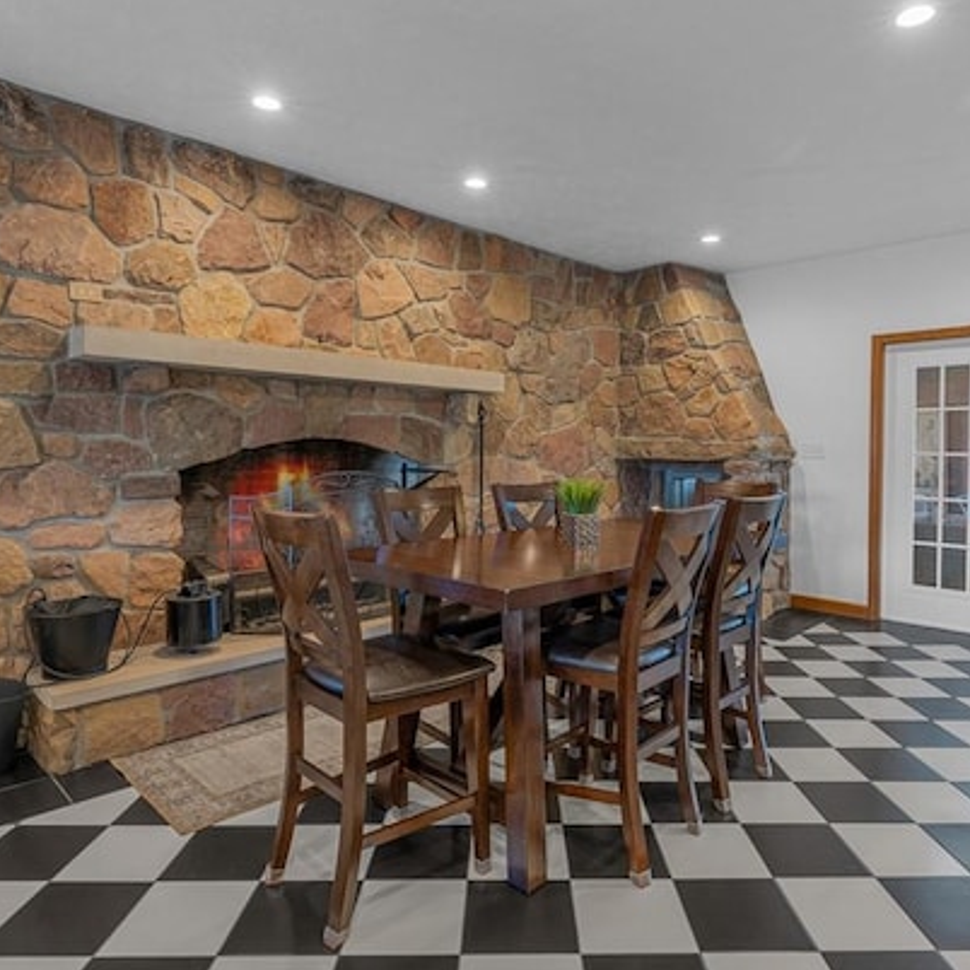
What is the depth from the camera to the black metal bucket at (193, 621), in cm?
300.8
